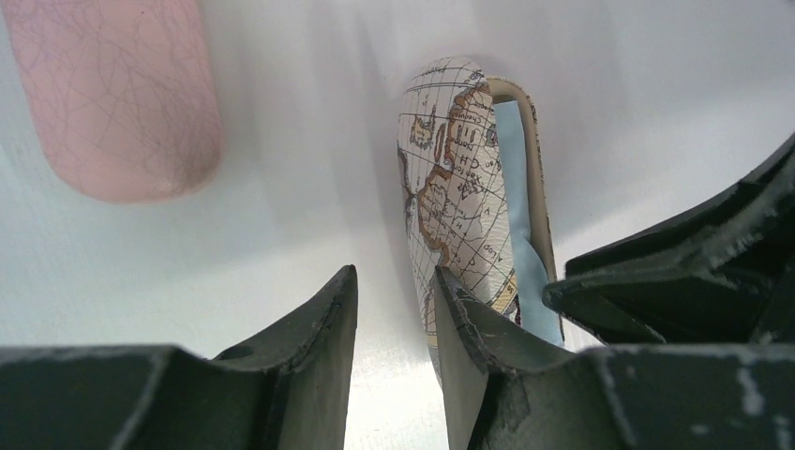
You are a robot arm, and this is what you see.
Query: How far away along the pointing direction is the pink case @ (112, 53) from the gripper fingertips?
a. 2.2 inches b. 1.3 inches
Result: a. 2.2 inches
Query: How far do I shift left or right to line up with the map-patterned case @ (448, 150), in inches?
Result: right 0.7 inches
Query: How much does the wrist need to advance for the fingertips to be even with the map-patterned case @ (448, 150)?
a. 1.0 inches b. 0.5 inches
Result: a. 1.0 inches
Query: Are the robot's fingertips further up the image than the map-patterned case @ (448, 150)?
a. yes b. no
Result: b. no
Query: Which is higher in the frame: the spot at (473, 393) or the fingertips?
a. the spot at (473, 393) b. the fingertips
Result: b. the fingertips
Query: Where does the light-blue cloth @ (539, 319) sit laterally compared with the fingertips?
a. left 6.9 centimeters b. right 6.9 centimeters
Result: b. right 6.9 centimeters
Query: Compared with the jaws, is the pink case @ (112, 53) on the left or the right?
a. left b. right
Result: a. left
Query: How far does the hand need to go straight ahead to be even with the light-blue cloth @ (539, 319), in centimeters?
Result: 0.8 centimeters
